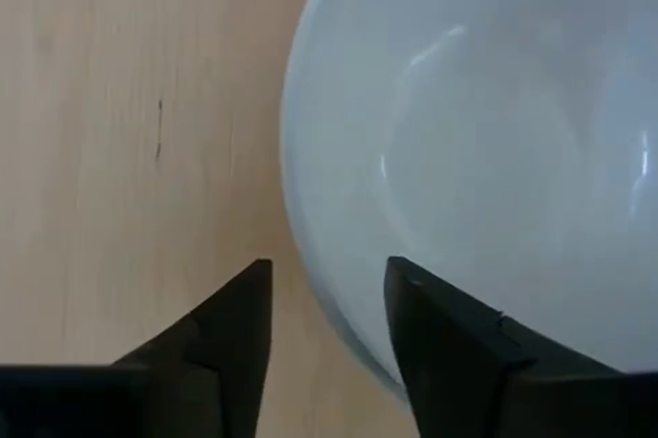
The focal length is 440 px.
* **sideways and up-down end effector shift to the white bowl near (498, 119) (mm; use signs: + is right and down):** 61, -30
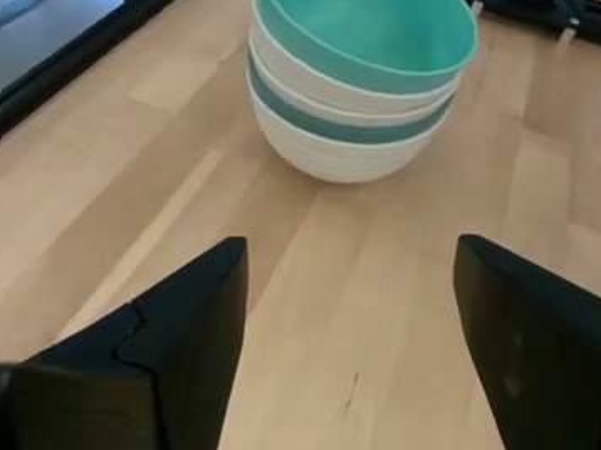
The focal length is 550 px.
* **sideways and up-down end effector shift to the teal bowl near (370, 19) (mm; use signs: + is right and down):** 40, -22
